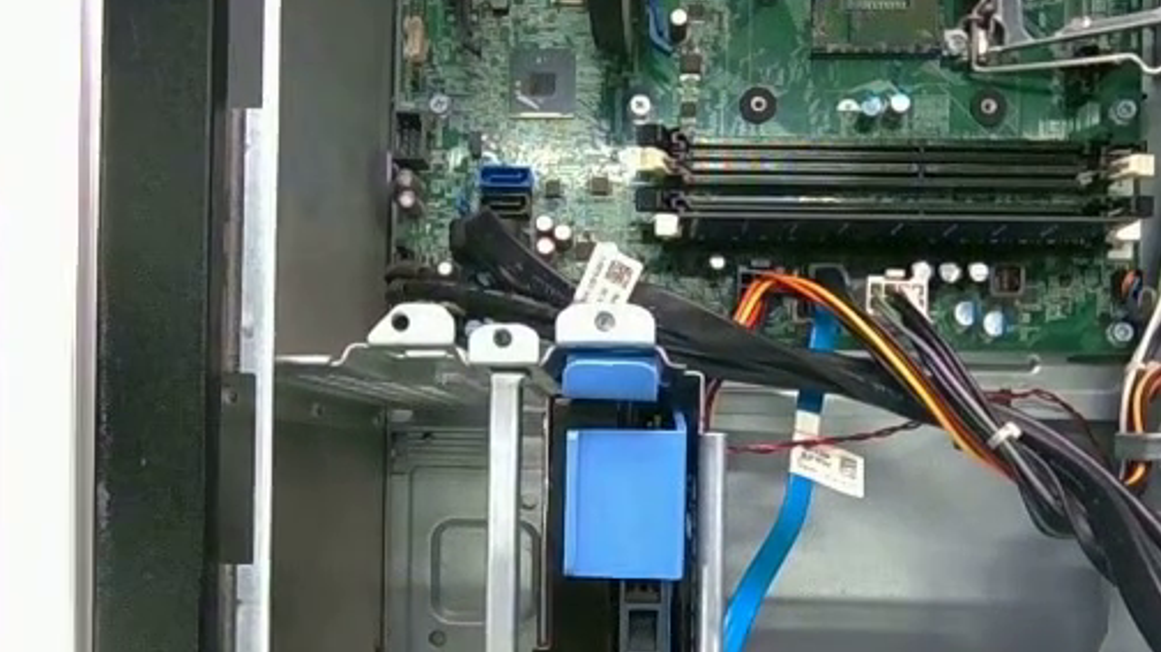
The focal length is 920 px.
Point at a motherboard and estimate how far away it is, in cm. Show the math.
Location: (846, 35)
Edges: (396, 109), (1144, 131)
Apparent size = sqrt((1144 - 396)^2 + (131 - 109)^2) = 748 px
Physical size: about 24.7 cm
Distance from the camera = focal length * physical size / apparent size = 920 * 24.7 / 748 = 30.4 cm
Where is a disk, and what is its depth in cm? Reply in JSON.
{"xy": [625, 586], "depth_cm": 16.6}
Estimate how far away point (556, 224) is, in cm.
30.1
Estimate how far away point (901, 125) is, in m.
0.299
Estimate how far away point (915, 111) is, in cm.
29.9
